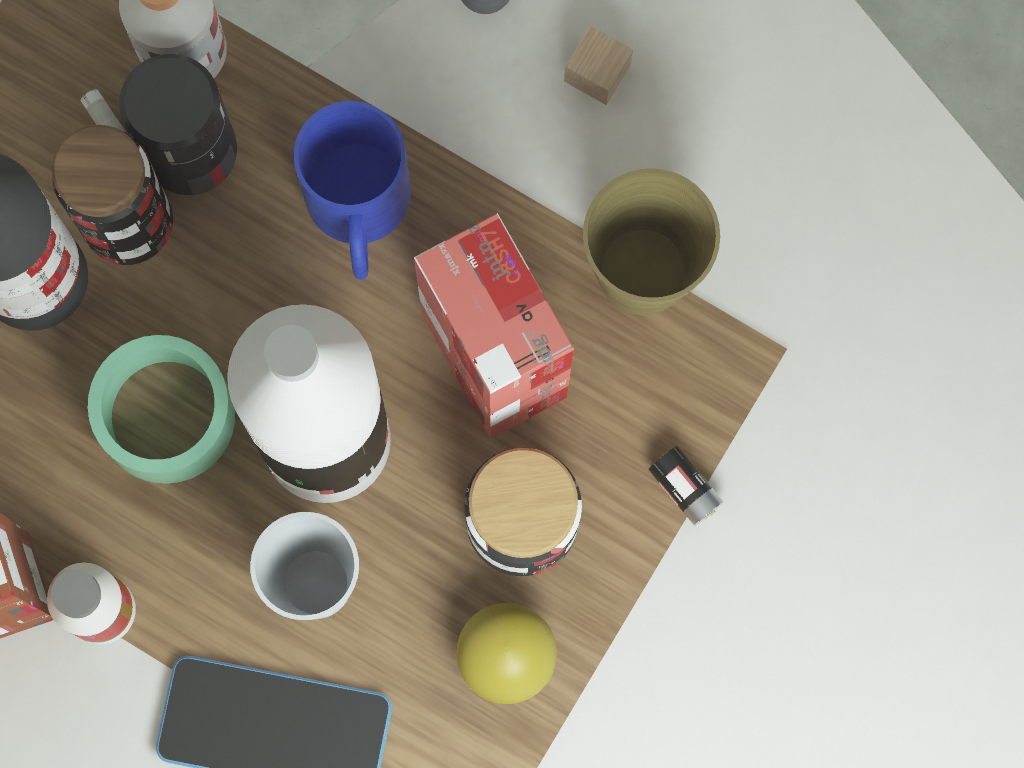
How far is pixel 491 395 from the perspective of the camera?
160.4 centimetres

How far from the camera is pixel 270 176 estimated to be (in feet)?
5.905

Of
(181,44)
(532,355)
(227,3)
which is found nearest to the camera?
(532,355)

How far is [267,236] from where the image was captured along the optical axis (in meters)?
1.792

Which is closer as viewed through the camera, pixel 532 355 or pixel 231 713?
pixel 532 355

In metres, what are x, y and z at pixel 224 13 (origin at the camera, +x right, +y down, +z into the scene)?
(-0.299, -0.385, 2.674)

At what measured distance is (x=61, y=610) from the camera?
1632mm

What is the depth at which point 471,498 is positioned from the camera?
1.659 meters

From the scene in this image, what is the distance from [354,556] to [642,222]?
0.320 m

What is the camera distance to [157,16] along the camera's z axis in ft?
5.562

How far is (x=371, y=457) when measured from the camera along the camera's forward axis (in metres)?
1.676

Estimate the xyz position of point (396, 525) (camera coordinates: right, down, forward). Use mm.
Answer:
(-79, 97, 1755)

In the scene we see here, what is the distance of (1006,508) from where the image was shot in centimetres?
176.1

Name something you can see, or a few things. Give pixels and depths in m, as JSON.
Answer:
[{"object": "battery", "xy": [686, 485], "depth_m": 1.735}]

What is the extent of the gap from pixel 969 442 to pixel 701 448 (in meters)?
0.185

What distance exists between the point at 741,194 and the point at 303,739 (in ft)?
1.586

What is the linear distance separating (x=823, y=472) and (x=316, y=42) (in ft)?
3.536
